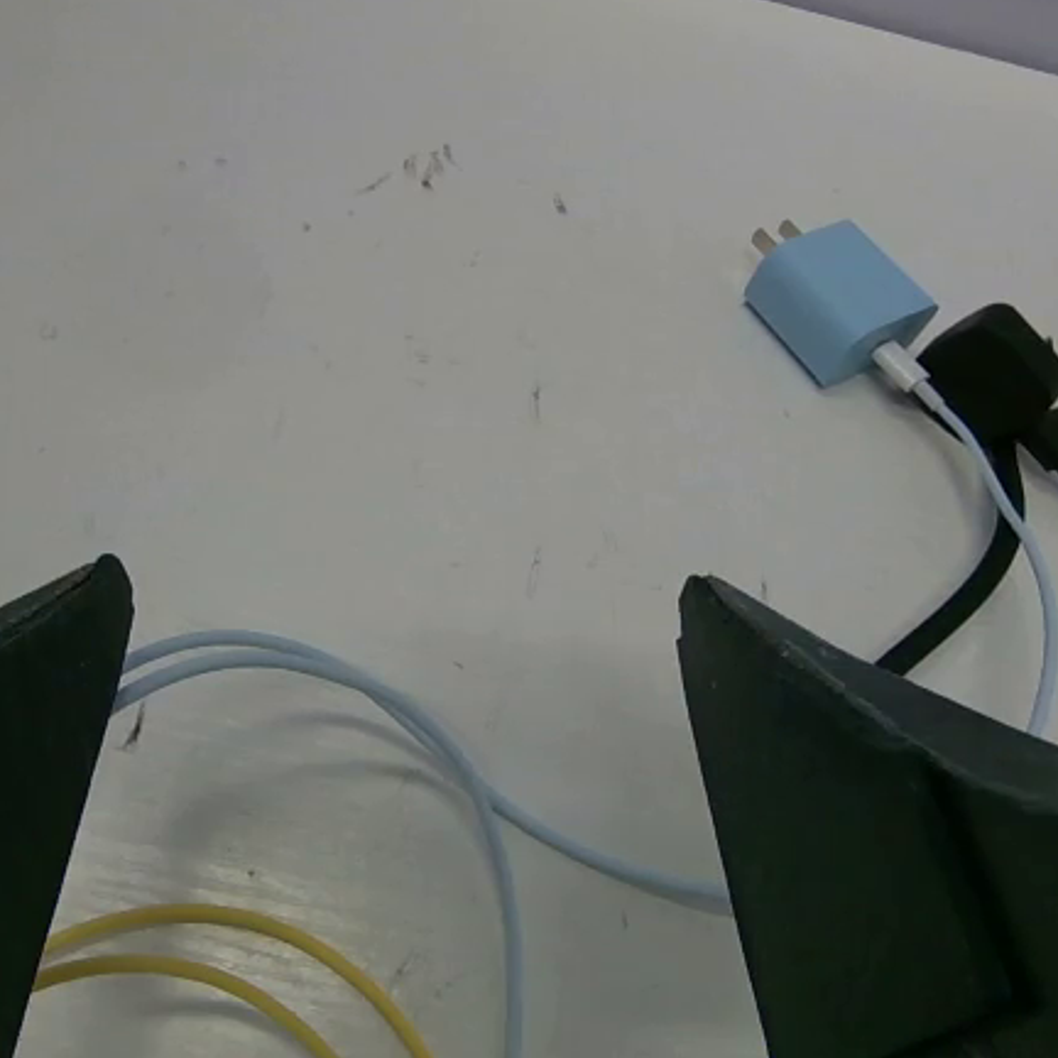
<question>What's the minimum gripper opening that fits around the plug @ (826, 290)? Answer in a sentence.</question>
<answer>The real-world width of the plug @ (826, 290) is close to 4.4 centimetres.</answer>
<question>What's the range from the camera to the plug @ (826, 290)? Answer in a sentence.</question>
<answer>In this image, the depth of the plug @ (826, 290) is roughly 30.1 centimetres.</answer>
